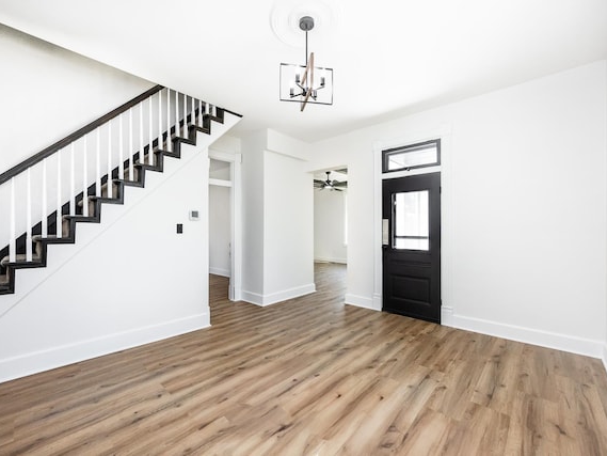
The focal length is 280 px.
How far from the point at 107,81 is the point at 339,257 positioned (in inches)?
330

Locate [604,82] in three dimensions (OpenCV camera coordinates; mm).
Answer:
(3060, -1475, 2821)

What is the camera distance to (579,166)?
2.92 meters

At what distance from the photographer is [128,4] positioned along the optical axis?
2119mm

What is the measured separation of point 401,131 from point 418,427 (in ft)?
12.4

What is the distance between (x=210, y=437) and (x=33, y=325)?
210 centimetres

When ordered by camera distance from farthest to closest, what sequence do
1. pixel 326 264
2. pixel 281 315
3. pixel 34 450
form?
pixel 326 264, pixel 281 315, pixel 34 450

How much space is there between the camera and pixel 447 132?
149 inches

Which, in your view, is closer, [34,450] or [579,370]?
[34,450]

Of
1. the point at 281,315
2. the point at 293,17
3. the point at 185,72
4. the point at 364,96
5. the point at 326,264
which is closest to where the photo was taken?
the point at 293,17

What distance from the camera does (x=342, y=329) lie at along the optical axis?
368cm

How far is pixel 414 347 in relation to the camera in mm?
3121

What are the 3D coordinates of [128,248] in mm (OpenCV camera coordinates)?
(-2003, 233, 3162)

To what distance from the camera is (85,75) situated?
3.44 meters

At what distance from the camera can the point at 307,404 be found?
2.12m

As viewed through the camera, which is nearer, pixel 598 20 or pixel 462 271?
pixel 598 20

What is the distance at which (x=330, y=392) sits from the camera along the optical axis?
2267 mm

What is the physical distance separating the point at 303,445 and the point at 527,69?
13.3 feet

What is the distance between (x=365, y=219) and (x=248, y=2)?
3381 mm

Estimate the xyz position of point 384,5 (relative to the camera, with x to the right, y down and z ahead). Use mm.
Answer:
(617, -1689, 2109)

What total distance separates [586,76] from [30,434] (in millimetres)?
5685

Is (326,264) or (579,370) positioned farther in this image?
(326,264)

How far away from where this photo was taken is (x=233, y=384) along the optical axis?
2.39 m
